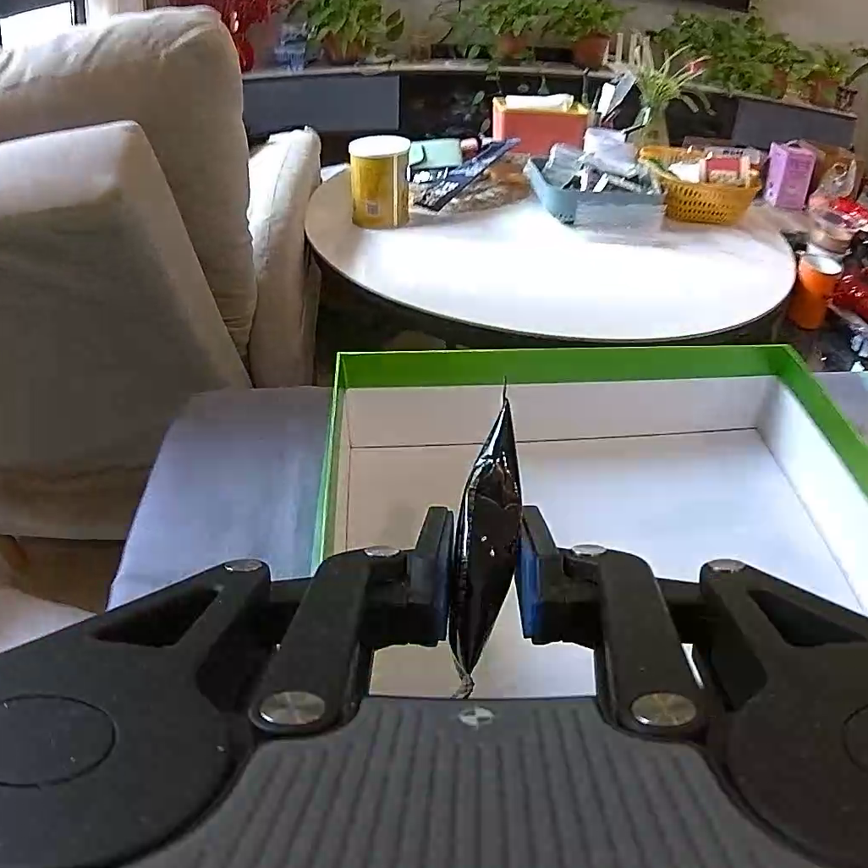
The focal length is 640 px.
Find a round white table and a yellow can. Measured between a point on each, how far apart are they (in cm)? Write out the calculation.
Round white table: pixel (561, 282), depth ~ 75.6 cm
Yellow can: pixel (380, 181), depth ~ 83.1 cm
Offset across the image ~ 27.8 cm
Depth offset = 83.1 - 75.6 = 7.5 cm
Straight-line distance = sqrt(offset across the image**2 + depth offset**2) = sqrt(27.8**2 + 7.5**2) = 28.8 cm
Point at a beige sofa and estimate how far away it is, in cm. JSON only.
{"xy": [11, 215], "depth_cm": 31.1}
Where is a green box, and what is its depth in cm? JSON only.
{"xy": [561, 364], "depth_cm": 35.2}
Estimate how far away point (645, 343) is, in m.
0.663
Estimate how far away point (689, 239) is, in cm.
89.2
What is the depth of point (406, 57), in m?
2.160
